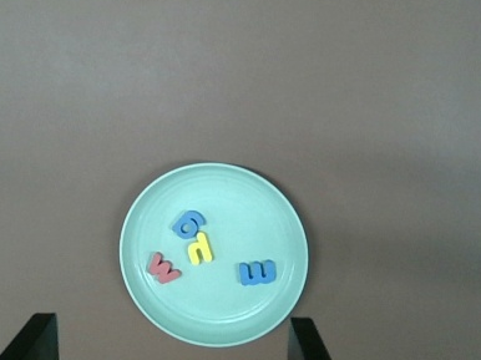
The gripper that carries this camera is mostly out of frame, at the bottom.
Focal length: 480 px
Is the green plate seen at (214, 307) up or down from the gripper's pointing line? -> In gripper coordinates, pointing straight at the green plate seen at (214, 307) requires the gripper to move down.
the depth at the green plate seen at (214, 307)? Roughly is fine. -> The green plate seen at (214, 307) sits about 21 inches away.
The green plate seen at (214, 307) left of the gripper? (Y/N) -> N
